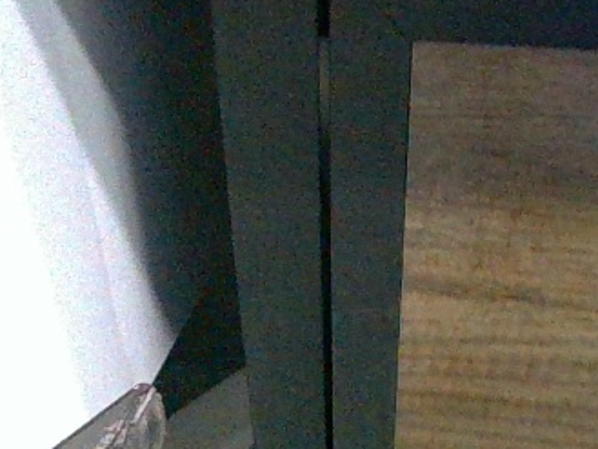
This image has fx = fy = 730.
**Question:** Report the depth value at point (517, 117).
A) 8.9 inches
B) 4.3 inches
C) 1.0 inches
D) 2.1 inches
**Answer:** A

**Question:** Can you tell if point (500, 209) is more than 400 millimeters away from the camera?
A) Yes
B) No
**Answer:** B

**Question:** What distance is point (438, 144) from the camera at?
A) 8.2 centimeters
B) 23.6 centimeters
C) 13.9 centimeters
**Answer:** B

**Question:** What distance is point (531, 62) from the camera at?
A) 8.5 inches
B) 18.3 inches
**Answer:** A

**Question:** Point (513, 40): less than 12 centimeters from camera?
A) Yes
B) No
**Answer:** B

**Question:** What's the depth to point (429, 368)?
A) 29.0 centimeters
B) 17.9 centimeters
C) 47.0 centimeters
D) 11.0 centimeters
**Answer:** A

